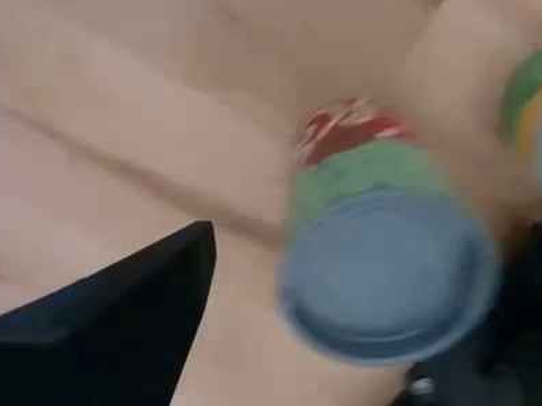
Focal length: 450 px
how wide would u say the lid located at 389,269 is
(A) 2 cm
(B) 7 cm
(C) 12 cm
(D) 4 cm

B

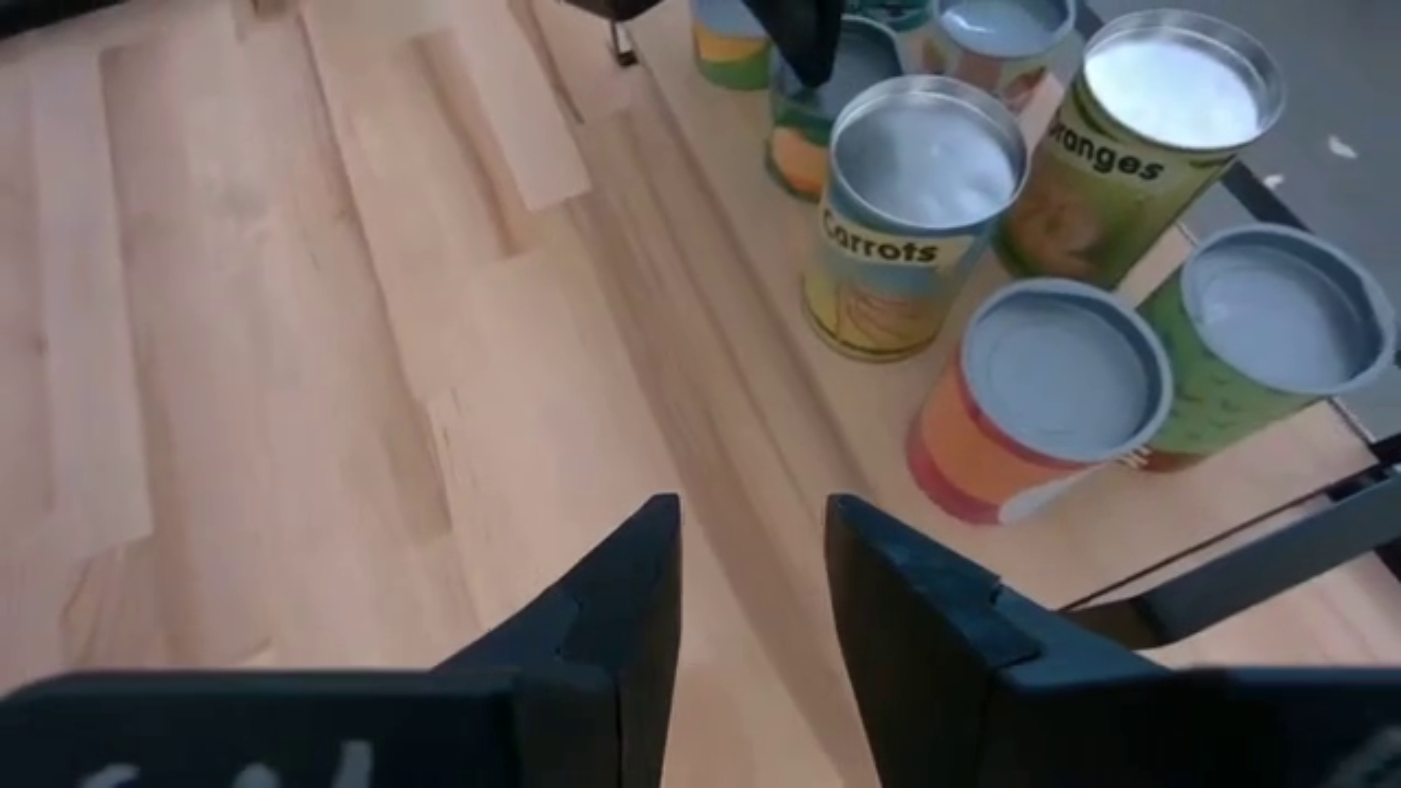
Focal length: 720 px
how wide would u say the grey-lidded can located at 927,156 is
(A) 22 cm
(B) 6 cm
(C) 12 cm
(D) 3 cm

B

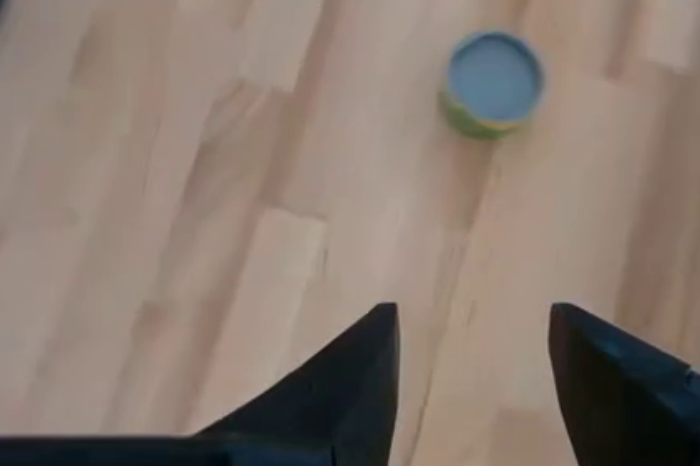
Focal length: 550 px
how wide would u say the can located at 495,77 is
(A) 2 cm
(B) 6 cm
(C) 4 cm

B

